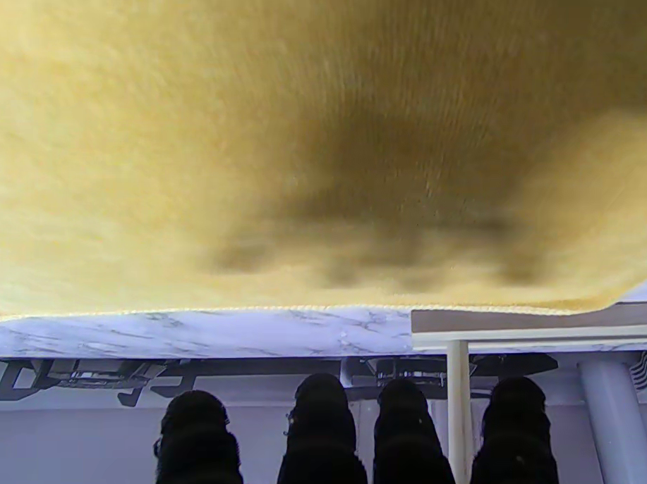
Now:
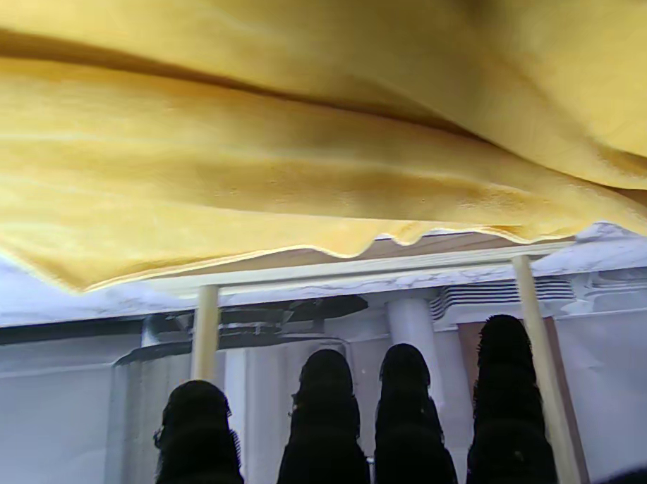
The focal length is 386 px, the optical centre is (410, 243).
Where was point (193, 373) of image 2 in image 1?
[451, 438]
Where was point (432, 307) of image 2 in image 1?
[633, 374]
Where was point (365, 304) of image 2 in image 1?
[555, 364]
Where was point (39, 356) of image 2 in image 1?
[254, 388]
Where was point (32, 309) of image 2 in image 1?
[267, 346]
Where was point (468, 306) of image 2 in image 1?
out of view
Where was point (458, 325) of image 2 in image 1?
out of view
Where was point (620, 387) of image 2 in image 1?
out of view
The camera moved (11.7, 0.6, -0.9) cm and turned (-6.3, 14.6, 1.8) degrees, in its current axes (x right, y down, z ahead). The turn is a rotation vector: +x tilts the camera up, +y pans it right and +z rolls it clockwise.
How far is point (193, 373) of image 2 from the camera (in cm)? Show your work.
Match in image 1: (451, 438)
Lens distortion: small
Corrected for the turn = (451, 438) rotated by (6.3, -14.6, -1.8) degrees = (358, 388)
Shift in x = 358 - 193 = 165 px
Pixels from centre = 358 - 410 = -52 px
Depth = (focal length * move right - pixels from centre * move ahead) / shift = (386 * 11.7 - (-52) * (-0.9)) / 165 = (4516.2 - 46.8) / 165 = 4469.4 / 165 = 27.1 cm
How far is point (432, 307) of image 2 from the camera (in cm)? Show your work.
Match in image 1: (633, 374)
Lens distortion: small
Corrected for the turn = (633, 374) rotated by (6.3, -14.6, -1.8) degrees = (515, 313)
Shift in x = 515 - 432 = 83 px
Pixels from centre = 515 - 410 = 105 px
Depth = (focal length * move right - pixels from centre * move ahead) / shift = (386 * 11.7 - 105 * (-0.9)) / 83 = (4516.2 - (-94.5)) / 83 = 4610.7 / 83 = 55.6 cm
